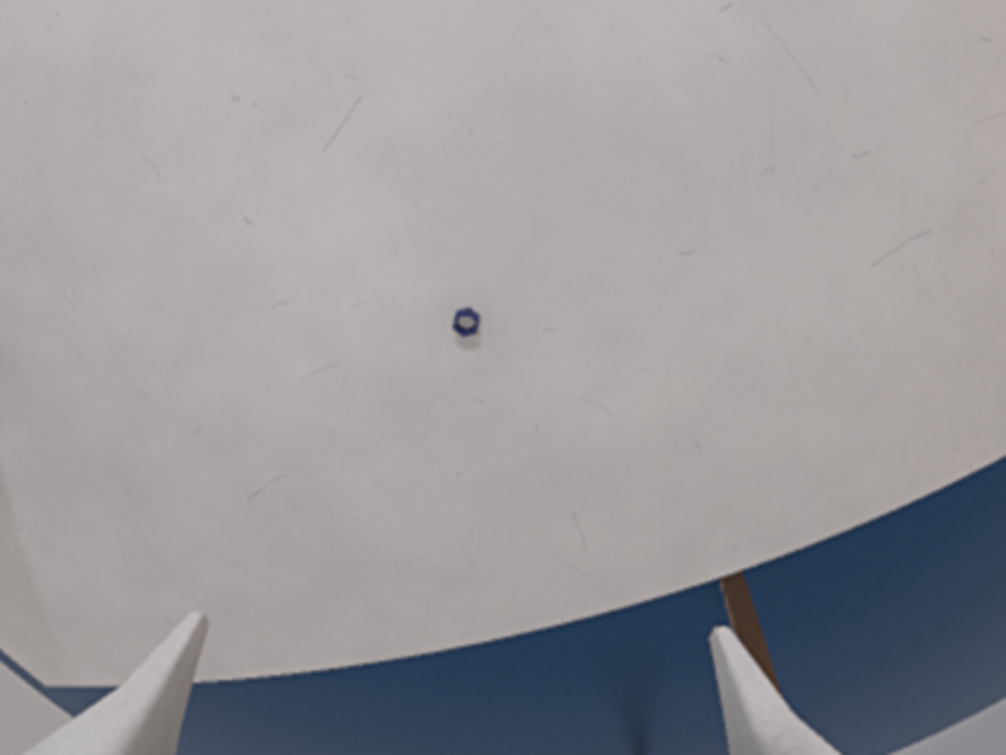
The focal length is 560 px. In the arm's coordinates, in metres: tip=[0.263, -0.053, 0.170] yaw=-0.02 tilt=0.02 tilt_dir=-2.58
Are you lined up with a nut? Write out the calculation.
Nut: at (465, 330)
Spot straight below the gripper: (483, 333)
Error right in the picture ≈ -0.007 m
Error up in the picture ≈ 0.003 m
Picture right, in the arm's axes = (cos(yaw), sin(yaw)) = (cos(-0.02), sin(-0.02)) = (1.000, -0.020)
Picture up, in the arm's axes = (-sin(yaw), cos(yaw)) = (0.020, 1.000)
Move = error right × picture right + error up × picture up = -0.007 × (1.000, -0.020) + 0.003 × (0.020, 1.000) = (-0.007, 0.003) m
Goal = tip + move = (0.263, -0.053) + (-0.007, 0.003) = (0.256, -0.050) m
Length of the move = √((-0.007)² + 0.003²) = 0.008 m
Lined up (within 0.02 m)? 0.008 < 0.02, so yes
